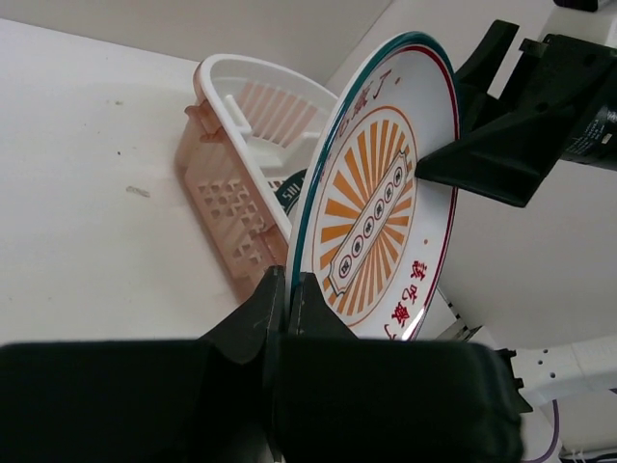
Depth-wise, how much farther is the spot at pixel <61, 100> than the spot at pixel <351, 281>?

Approx. 29.9 centimeters

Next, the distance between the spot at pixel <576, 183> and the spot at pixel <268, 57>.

Approx. 67.8 centimeters

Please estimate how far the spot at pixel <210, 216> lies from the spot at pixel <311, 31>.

Approx. 56.5 centimeters

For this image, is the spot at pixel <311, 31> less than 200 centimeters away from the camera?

Yes

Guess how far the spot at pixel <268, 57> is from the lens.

Approx. 84.6 centimeters

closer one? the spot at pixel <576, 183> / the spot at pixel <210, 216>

The spot at pixel <210, 216>

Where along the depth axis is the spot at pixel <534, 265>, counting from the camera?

Approx. 76.2 centimeters

